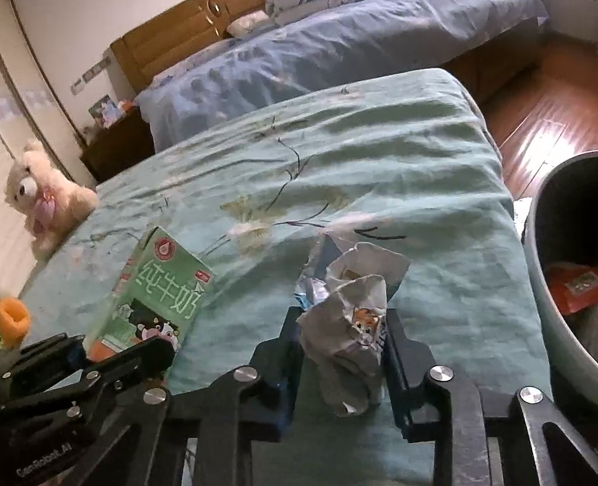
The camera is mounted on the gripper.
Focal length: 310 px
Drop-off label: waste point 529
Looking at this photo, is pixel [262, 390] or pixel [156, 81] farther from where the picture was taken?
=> Pixel [156, 81].
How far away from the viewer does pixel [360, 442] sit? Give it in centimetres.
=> About 8.6 cm.
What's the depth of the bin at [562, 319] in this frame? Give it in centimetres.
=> About 8.7 cm.
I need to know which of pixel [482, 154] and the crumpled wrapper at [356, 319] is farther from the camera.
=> Pixel [482, 154].
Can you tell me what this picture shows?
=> A black gripper holds a crumpled piece of wrapping over a green floral cloth in a bedroom, with a green carton, a teddy bear, a bin and a bed around it.
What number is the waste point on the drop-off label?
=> 529
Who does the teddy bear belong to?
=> I can't tell from the photo.
